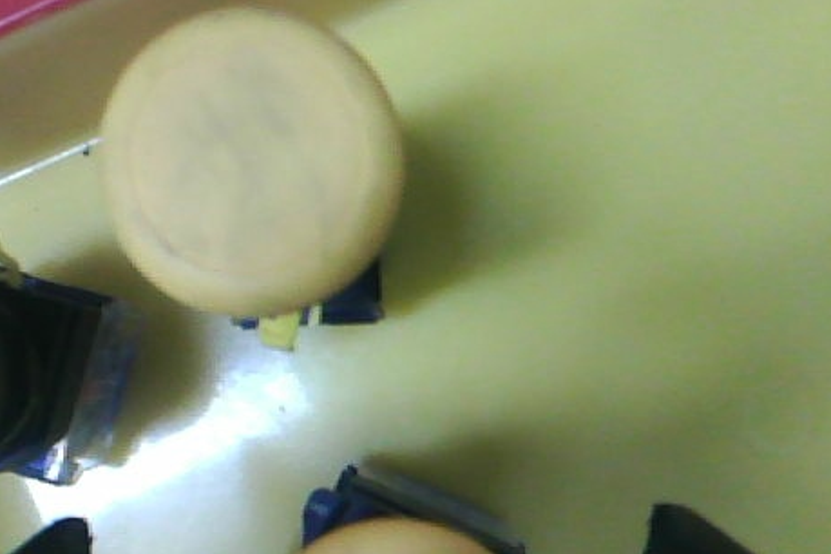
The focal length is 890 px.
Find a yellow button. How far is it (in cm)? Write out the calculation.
Location: (250, 151)
Opposite edges: (221, 11), (284, 313)
Span in pixels = sqrt((284 - 221)^2 + (313 - 11)^2) = 309 px
Actual span: about 3.9 cm
Depth = focal length * actual span / span in pixels = 890 * 3.9 / 309 = 11.2 cm
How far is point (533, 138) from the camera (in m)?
0.19
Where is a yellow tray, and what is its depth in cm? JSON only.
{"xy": [668, 259], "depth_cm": 18.4}
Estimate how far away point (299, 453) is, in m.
0.19
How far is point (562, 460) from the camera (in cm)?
18.3
